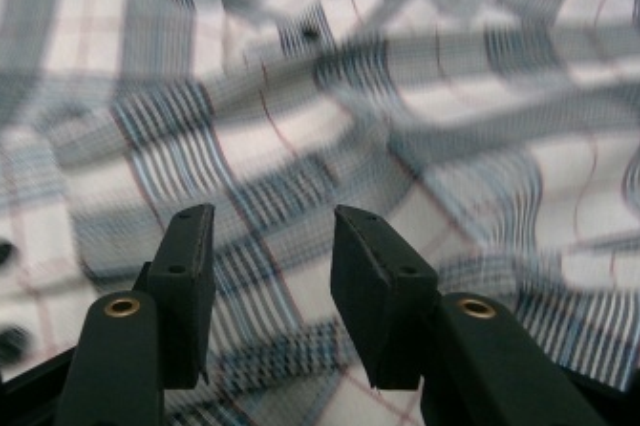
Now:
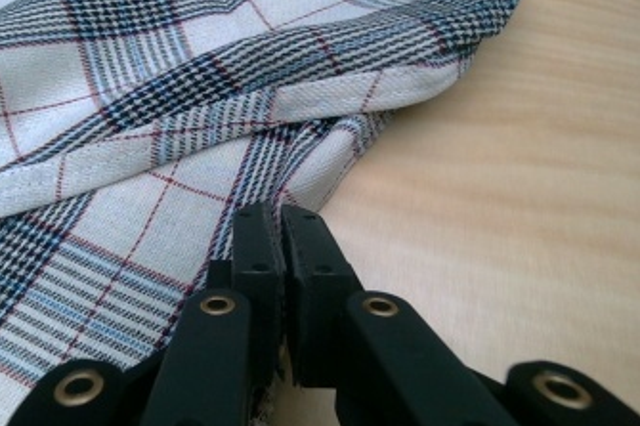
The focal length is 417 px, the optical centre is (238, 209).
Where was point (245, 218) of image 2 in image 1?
on the gripper
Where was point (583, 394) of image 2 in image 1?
on the gripper
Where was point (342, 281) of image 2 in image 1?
on the gripper
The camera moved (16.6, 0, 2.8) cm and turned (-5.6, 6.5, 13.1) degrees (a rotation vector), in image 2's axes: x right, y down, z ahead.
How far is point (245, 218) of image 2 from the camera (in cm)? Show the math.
In image 1: it moves with the camera, so can't triangulate
Depth ~ 9.1 cm
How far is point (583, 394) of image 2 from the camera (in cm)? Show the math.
In image 1: it moves with the camera, so can't triangulate
Depth ~ 5.3 cm
